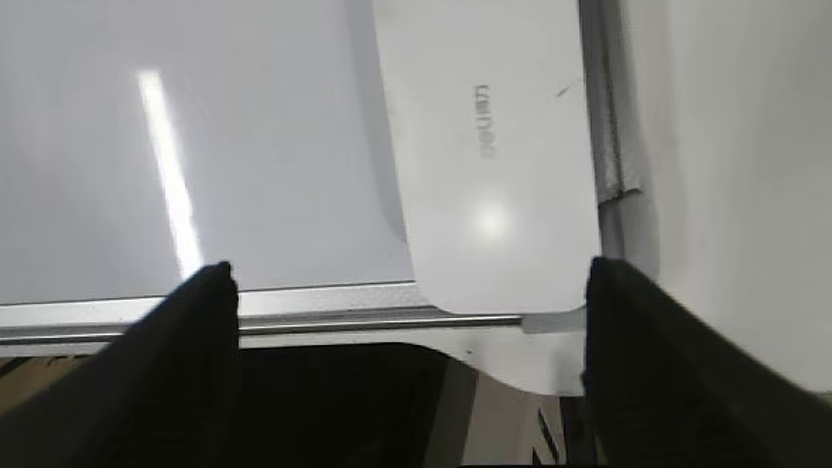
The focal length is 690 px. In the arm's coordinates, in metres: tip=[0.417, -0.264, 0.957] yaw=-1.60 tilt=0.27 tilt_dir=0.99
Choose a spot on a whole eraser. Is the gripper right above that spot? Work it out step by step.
Whole eraser: at (482, 102)
Spot straight below the gripper: (476, 154)
Error right in the image ~ 0.001 m
Error up in the image ~ 0.016 m
Image right, in the arm's axes = (cos(yaw), sin(yaw)) = (cos(-1.60), sin(-1.60)) = (-0.029, -1.000)
Image up, in the arm's axes = (-sin(yaw), cos(yaw)) = (1.000, -0.029)
Move = error right * image right + error up * image up = 0.001 * (-0.029, -1.000) + 0.016 * (1.000, -0.029) = (0.016, -0.001) m
New position = tip + move = (0.417, -0.264) + (0.016, -0.001) = (0.433, -0.265) m
Distance to move = sqrt(0.016**2 + (-0.001)**2) = 0.016 m
Lined up (within 0.02 m)? 0.016 < 0.02, so yes
